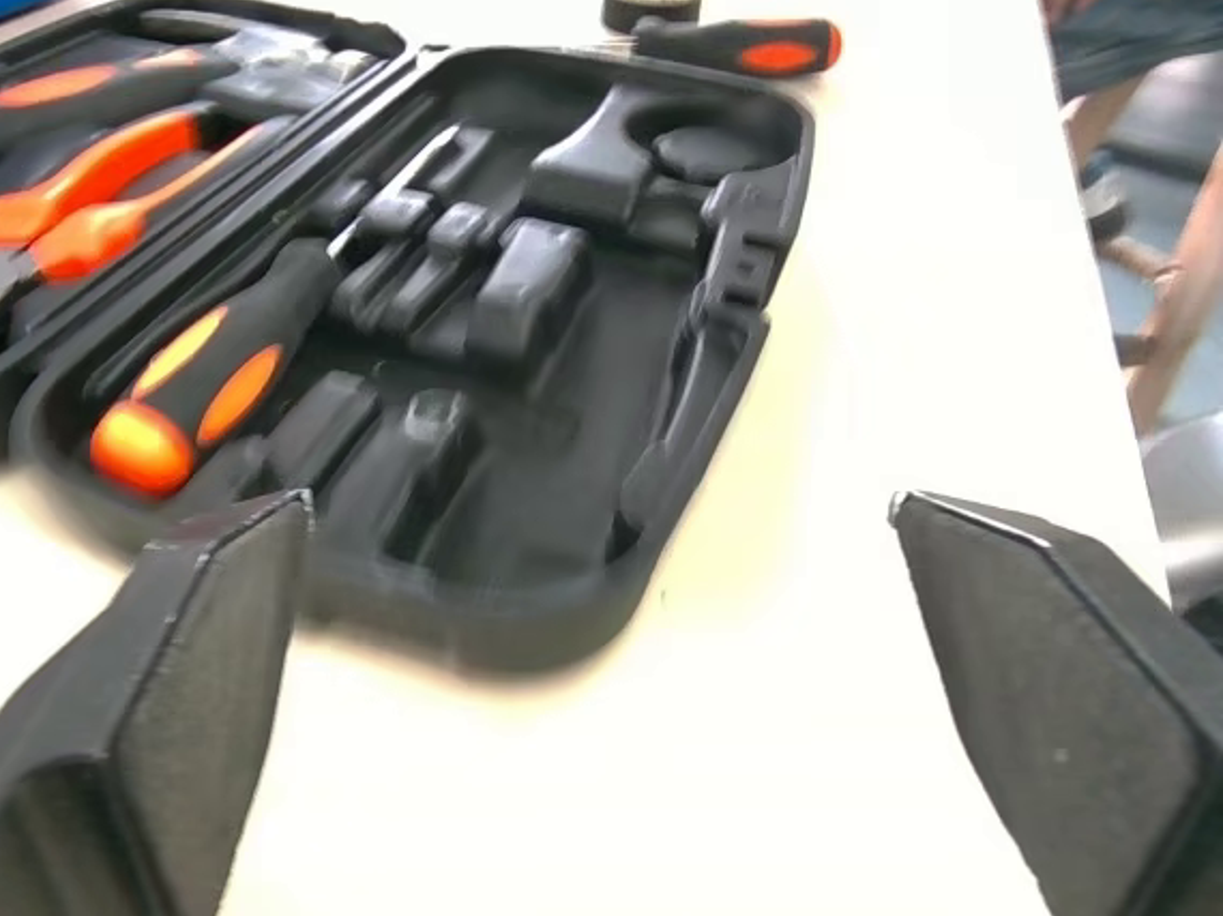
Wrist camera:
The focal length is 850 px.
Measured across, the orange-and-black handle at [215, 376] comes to 1.0 inches.
